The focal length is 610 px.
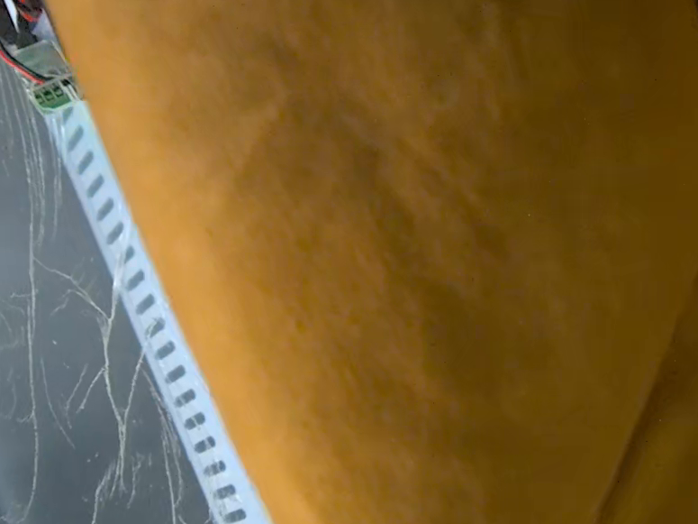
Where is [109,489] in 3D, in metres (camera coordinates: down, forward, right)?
(0.121, 0.369, -0.131)

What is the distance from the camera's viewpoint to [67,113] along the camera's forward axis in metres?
0.310

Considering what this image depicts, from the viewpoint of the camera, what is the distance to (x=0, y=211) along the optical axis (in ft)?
1.271

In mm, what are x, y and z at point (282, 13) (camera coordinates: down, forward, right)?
(-22, 63, -6)

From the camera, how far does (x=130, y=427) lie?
13.17 inches

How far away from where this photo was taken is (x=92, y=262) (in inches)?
12.83

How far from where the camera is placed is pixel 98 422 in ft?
1.177

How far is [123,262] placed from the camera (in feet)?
1.002

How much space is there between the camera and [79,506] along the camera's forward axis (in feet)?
1.327

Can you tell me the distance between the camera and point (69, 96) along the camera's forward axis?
26.2cm

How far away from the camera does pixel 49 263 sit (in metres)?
0.359
